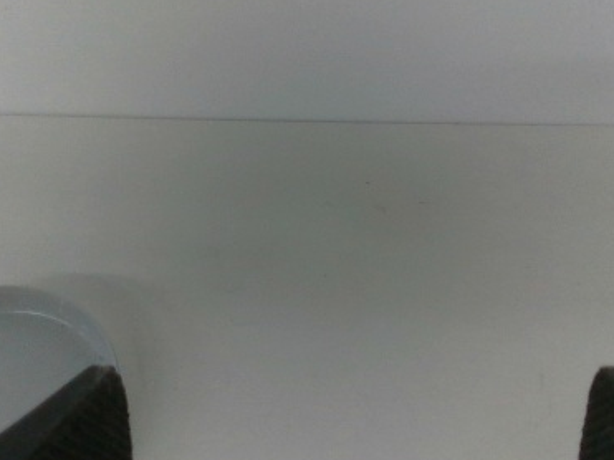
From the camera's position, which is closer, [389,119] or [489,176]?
[489,176]

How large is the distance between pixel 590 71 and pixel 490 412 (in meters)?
0.279

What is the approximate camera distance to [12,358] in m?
0.511

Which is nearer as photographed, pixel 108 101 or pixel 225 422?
pixel 225 422

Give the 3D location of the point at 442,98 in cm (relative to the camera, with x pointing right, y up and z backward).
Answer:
(11.2, 10.9, -61.7)

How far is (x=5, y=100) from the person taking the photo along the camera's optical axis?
67.9cm

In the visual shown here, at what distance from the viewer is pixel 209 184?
0.610 m

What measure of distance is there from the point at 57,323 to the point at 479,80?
1.212ft

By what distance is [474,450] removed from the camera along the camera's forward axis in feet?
1.496

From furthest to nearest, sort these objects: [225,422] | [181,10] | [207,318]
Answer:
[181,10]
[207,318]
[225,422]

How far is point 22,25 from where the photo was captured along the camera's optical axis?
0.604m

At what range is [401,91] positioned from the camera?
0.617 metres

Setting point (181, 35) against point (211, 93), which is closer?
point (181, 35)

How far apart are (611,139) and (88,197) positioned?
16.87 inches

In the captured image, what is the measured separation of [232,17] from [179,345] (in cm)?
25.1

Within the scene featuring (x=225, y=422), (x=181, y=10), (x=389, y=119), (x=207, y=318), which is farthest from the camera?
(x=389, y=119)

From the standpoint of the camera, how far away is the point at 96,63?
63.0cm

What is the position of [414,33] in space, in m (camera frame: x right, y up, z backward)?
(0.081, 0.149, -0.566)

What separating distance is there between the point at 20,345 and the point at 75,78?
24.7 cm

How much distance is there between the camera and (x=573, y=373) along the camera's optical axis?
0.486 meters

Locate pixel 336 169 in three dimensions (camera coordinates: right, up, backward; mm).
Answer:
(24, 50, -614)

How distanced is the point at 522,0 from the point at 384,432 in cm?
31.4

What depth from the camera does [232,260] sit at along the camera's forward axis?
0.565 m
